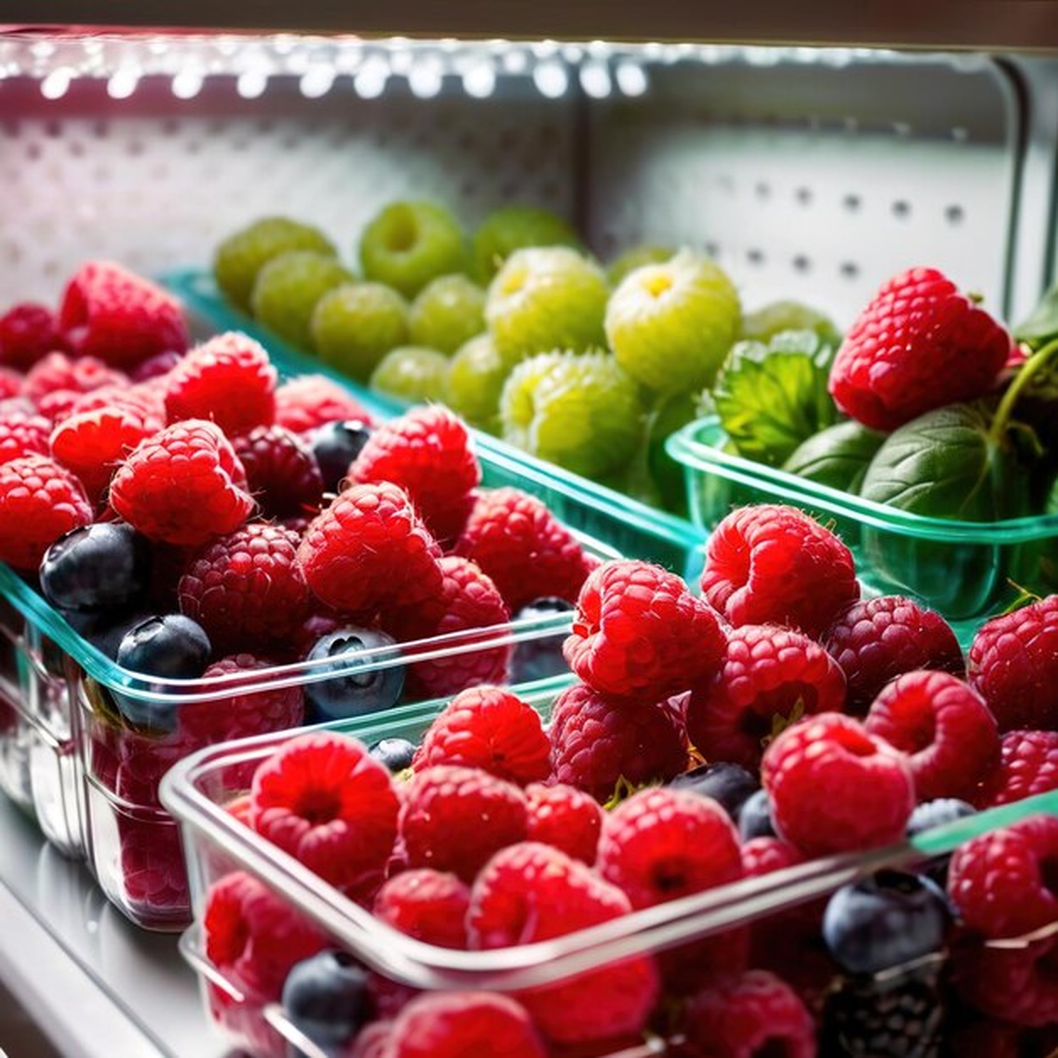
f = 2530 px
Operator: Seen from the camera, which is farther off, the green leaf seen at (945,469) or the blueberry seen at (884,921)? Reply in plain English.
Robot: The green leaf is further.
Operator: The point at (299,399) vs the point at (665,898): is the first one nearer the camera?
Robot: Nope.
Operator: How far into the scene is the clear plastic container seen at (490,452), counting from the camera? Reply in plain English.
Robot: It's about 50 cm away.
Operator: Let me know the depth of the point at (768,859). Reply in plain English.
Robot: The point at (768,859) sits about 34 cm away.
Operator: From the blueberry seen at (884,921), how far is the green leaf seen at (945,469)? Reply in plain English.
Robot: Best guess: 13 cm.
Operator: what depth is the point at (475,29) at
Reply in plain English.
Robot: It's 38 cm away.
Operator: Distance from the point at (299,399) to the clear plastic container seen at (490,452)? Reply in plain English.
Robot: It comes to 4 cm.
Operator: Tell me the distance between the point at (475,29) and the point at (665,898). Reply in plain English.
Robot: It's about 13 cm.
